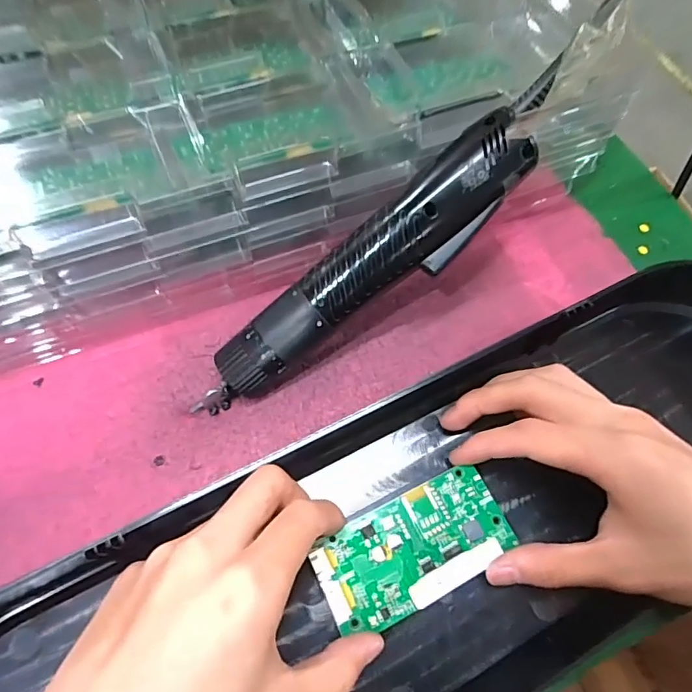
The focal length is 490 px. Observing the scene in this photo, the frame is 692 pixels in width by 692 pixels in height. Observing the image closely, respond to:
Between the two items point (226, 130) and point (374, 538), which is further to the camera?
point (226, 130)

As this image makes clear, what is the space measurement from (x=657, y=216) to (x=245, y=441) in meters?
0.331

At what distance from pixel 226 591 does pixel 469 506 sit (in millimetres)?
133

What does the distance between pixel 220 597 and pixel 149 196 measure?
0.198m

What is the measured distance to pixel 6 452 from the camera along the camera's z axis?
265mm

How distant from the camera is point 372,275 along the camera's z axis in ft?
0.825

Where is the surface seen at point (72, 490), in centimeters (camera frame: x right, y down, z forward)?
(-14.1, 7.4, 25.6)

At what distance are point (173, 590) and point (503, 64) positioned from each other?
34.0 cm

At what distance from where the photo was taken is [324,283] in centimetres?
25.5

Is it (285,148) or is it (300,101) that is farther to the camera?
(300,101)

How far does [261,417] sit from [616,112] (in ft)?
0.964

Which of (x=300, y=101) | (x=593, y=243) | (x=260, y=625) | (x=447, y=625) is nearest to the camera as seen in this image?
(x=260, y=625)

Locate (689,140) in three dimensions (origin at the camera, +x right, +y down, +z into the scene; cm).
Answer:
(117.8, -70.4, 169.8)

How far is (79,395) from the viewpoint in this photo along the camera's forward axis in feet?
0.915

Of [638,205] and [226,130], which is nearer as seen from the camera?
[226,130]

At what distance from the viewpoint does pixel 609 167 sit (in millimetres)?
373

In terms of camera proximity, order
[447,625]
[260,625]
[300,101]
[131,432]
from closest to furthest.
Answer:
[260,625] < [447,625] < [131,432] < [300,101]

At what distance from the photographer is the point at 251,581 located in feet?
0.548

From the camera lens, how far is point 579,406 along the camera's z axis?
228 millimetres

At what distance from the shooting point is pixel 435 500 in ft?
0.818

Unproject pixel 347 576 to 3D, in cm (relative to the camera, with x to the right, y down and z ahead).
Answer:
(0.1, 10.8, 23.1)

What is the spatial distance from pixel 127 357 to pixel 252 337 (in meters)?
0.085

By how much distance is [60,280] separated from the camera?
25.4 cm
